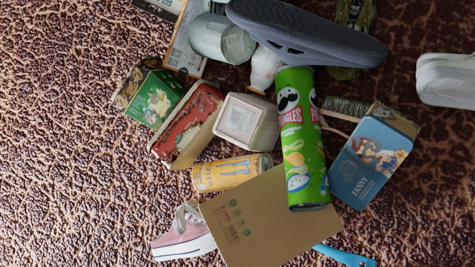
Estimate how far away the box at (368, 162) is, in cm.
73.3
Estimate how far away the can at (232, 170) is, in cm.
83.2
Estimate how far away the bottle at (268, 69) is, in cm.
82.7
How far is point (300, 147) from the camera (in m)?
0.722
